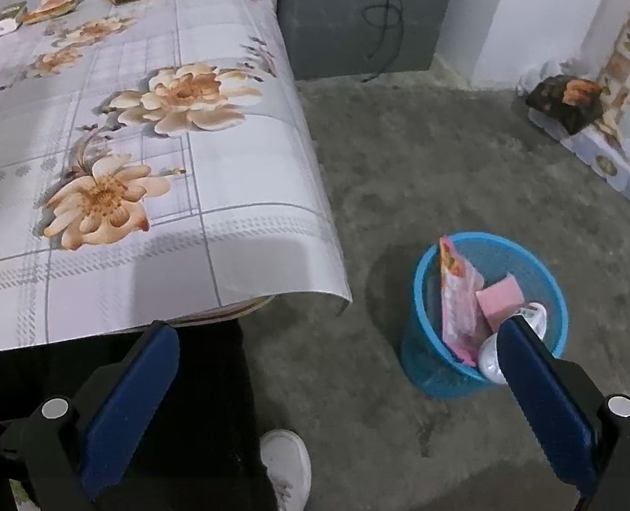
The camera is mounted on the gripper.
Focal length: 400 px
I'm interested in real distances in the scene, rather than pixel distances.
The Euclidean distance from the spot at [621, 13] to the spot at [233, 137] measures 1.705 m.
The direct distance between the grey cabinet at [361, 12] and the blue basket at [490, 315] works out to 0.980 m.
The camera is separated from the blue basket at [490, 315] by 0.544 m.
The estimated distance from the spot at [485, 92] to the spot at [480, 204] is 0.628 m.
The spot at [135, 408] is at a depth of 0.084 m.
Of the spot at [233, 137] and the grey cabinet at [361, 12], the lower depth value goes to the spot at [233, 137].
From the look of it, the spot at [480, 204] is 0.943 m from the camera.
The camera sees the spot at [485, 92] at a depth of 1.293 m.
